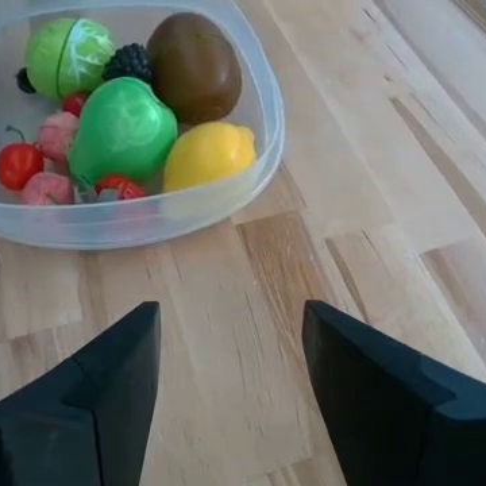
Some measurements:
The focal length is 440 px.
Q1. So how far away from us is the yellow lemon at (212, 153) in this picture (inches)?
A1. 8.1 inches

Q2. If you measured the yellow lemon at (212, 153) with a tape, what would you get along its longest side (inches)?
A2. 1.7 inches

